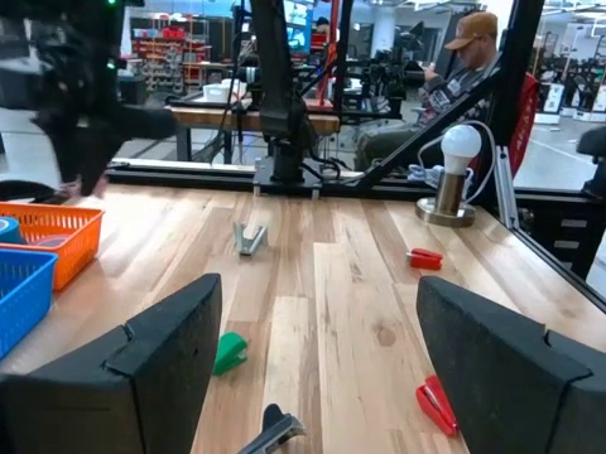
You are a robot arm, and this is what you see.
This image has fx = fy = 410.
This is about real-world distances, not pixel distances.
Euclidean pixel x=595, y=96–pixel x=490, y=375: 465 cm
pixel x=200, y=138 range from camera: 184 cm
pixel x=294, y=302 distance from lens: 45 cm
pixel x=540, y=329 camera distance: 8 cm
pixel x=595, y=96-pixel x=490, y=375 closer to camera: pixel x=490, y=375
depth at pixel x=544, y=410: 6 cm
pixel x=125, y=331 range from camera: 7 cm
